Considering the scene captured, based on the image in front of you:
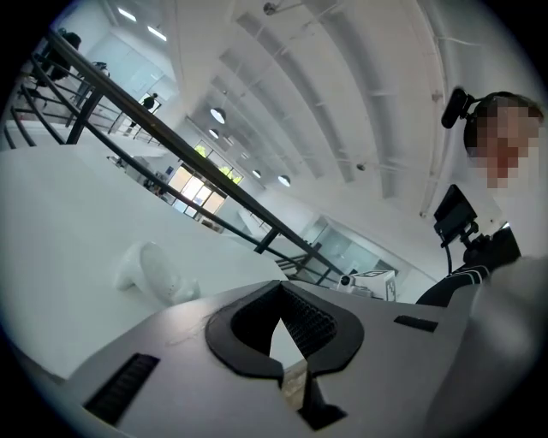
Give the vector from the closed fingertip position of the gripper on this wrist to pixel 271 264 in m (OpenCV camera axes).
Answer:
(-0.042, 0.283, 0.789)

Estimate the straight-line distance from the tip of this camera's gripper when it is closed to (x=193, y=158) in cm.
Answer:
70.2

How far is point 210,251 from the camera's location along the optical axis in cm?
48.1

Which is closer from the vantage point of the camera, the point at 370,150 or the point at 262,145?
the point at 370,150

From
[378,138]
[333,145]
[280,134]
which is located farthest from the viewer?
[280,134]

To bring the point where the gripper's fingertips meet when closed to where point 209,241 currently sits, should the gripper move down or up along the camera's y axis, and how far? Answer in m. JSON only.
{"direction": "down", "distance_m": 0.054}

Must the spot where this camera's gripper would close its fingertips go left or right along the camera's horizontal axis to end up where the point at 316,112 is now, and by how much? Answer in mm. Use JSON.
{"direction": "right", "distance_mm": 1058}

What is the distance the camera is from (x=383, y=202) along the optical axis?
350.6cm

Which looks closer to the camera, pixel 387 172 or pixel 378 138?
pixel 378 138

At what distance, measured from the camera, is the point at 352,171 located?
3968 millimetres

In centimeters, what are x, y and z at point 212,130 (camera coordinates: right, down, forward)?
(-294.8, -406.8, 495.2)

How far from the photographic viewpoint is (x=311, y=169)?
5.21 m

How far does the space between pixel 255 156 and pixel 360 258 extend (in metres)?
6.94

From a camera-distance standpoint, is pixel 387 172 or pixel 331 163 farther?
pixel 331 163

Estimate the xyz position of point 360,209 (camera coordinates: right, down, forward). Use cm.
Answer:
(281.0, -30.5, 392.0)

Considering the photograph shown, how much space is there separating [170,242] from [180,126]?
736.4cm

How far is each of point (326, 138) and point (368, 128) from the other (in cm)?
135.4

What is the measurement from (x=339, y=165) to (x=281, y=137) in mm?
2473

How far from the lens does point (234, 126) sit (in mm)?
5254

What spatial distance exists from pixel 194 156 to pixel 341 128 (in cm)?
379.0

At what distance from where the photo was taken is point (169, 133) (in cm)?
44.2

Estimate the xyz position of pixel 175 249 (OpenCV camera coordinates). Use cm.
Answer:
(-30.6, 9.4, 32.6)

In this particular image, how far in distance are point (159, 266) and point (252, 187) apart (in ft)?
23.75

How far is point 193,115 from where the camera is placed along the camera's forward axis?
4494mm

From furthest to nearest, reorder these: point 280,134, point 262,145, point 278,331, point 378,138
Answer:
point 262,145 > point 280,134 > point 378,138 > point 278,331

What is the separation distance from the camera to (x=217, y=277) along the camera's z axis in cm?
38.0

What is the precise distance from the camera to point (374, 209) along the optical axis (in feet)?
11.85
